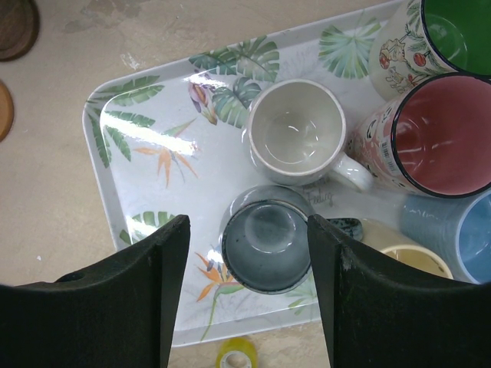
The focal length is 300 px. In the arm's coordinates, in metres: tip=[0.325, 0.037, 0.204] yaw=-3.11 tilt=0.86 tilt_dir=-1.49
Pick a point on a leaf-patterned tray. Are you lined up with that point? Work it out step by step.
Leaf-patterned tray: at (163, 126)
Spot straight below the gripper: (257, 203)
Gap right in the image ≈ -0.110 m
Gap up in the image ≈ 0.079 m
Image right, in the arm's axes = (cos(yaw), sin(yaw)) = (cos(-3.11), sin(-3.11)) = (-1.000, -0.032)
Image up, in the arm's axes = (-sin(yaw), cos(yaw)) = (0.032, -1.000)
Move = gap right × image right + gap up × image up = -0.110 × (-1.000, -0.032) + 0.079 × (0.032, -1.000) = (0.113, -0.075) m
New position = tip + move = (0.325, 0.037) + (0.113, -0.075) = (0.438, -0.038) m
Length of the move = √(0.113² + (-0.075)²) = 0.136 m
Lined up (within 0.02 m)? 0.136 ≥ 0.02, so no
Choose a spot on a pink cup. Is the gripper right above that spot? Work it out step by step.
Pink cup: at (425, 143)
Spot straight below the gripper: (257, 203)
Gap right in the image ≈ 0.163 m
Gap up in the image ≈ 0.053 m
Image right, in the arm's axes = (cos(yaw), sin(yaw)) = (cos(-3.11), sin(-3.11)) = (-1.000, -0.032)
Image up, in the arm's axes = (-sin(yaw), cos(yaw)) = (0.032, -1.000)
Move = gap right × image right + gap up × image up = 0.163 × (-1.000, -0.032) + 0.053 × (0.032, -1.000) = (-0.161, -0.058) m
New position = tip + move = (0.325, 0.037) + (-0.161, -0.058) = (0.164, -0.021) m
Length of the move = √((-0.161)² + (-0.058)²) = 0.171 m
Lined up (within 0.02 m)? 0.171 ≥ 0.02, so no
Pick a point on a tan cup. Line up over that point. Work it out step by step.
Tan cup: at (384, 239)
Spot straight below the gripper: (257, 203)
Gap right in the image ≈ 0.106 m
Gap up in the image ≈ -0.031 m
Image right, in the arm's axes = (cos(yaw), sin(yaw)) = (cos(-3.11), sin(-3.11)) = (-1.000, -0.032)
Image up, in the arm's axes = (-sin(yaw), cos(yaw)) = (0.032, -1.000)
Move = gap right × image right + gap up × image up = 0.106 × (-1.000, -0.032) + (-0.031) × (0.032, -1.000) = (-0.107, 0.028) m
New position = tip + move = (0.325, 0.037) + (-0.107, 0.028) = (0.218, 0.065) m
Length of the move = √((-0.107)² + 0.028²) = 0.111 m
Lined up already (within 0.02 m)? 0.111 ≥ 0.02, so no
